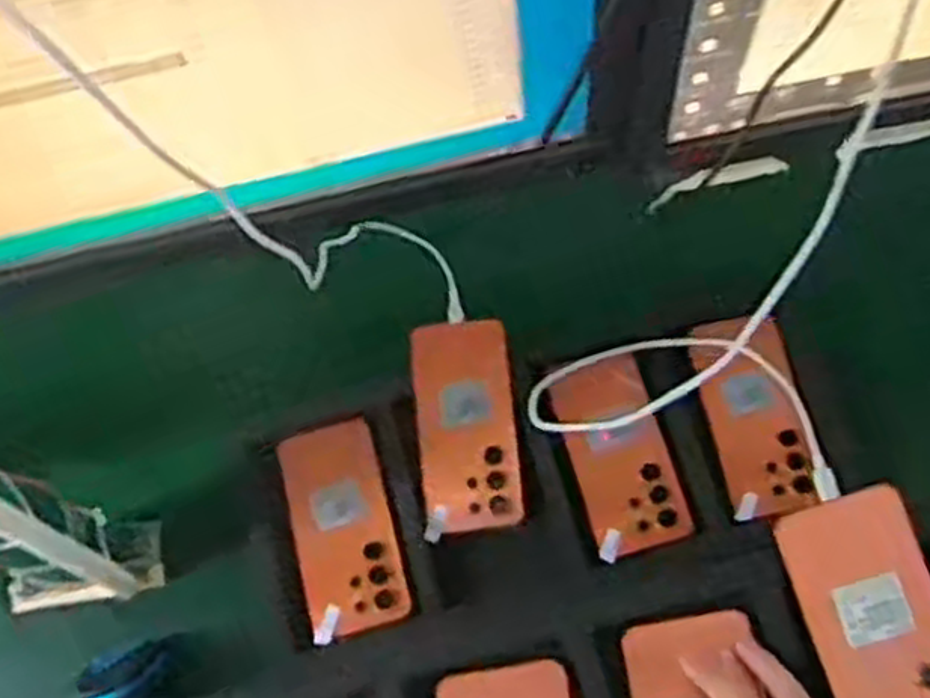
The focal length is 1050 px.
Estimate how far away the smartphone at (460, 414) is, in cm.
86.0
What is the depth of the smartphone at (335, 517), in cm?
85.3
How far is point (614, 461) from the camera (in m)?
0.85
